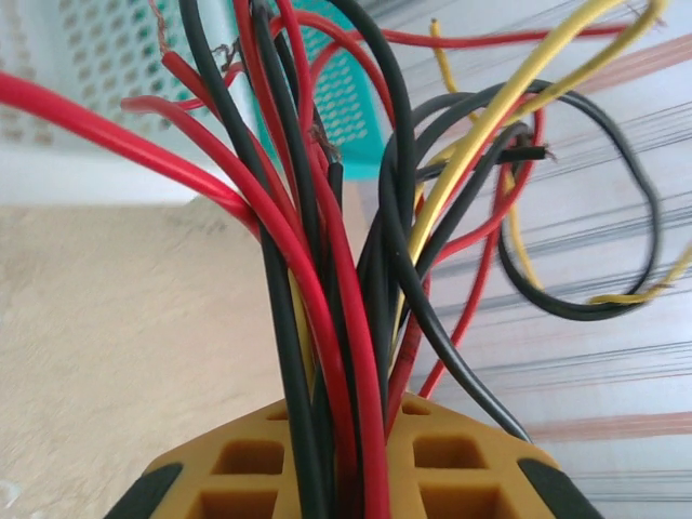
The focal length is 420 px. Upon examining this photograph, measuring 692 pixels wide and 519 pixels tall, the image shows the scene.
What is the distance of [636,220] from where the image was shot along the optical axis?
2.015 ft

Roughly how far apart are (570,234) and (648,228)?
0.335ft

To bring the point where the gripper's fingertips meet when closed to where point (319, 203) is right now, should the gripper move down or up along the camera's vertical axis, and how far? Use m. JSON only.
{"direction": "up", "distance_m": 0.044}

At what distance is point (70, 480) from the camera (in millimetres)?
209

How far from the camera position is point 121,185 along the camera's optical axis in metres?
0.151

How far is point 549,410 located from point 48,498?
2.300 ft

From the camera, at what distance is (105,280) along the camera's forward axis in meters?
0.251

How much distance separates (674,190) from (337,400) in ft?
2.360

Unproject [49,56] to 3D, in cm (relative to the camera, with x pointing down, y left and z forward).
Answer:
(-11.6, 16.9, 24.1)

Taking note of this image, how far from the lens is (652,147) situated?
597 mm

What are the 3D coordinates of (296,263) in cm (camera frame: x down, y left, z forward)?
(0.1, 0.7, 6.8)

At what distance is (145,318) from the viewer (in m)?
0.271

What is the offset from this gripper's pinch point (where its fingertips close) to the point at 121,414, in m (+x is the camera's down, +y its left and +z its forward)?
(0.057, 0.128, 0.147)

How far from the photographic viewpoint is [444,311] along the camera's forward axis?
73.3cm

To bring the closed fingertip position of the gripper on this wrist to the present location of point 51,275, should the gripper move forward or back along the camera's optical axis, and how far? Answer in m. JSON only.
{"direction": "forward", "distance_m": 0.129}

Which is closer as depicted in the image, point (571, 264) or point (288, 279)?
point (288, 279)

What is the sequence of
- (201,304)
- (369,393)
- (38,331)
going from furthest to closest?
(201,304) > (38,331) > (369,393)

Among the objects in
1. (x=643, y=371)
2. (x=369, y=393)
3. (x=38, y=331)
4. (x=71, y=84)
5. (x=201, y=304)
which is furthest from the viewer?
(x=643, y=371)

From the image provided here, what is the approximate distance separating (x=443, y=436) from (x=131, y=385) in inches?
9.24

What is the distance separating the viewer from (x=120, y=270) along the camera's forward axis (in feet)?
0.860

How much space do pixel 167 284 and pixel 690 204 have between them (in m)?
0.688

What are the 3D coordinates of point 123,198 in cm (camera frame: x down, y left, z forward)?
(-2.1, 8.0, 15.4)

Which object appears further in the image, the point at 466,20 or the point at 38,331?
the point at 466,20

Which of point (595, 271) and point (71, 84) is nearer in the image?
point (71, 84)

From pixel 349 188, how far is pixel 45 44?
45.9 cm

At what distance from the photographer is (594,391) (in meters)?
0.661

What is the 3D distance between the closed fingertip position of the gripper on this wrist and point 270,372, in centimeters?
29.7
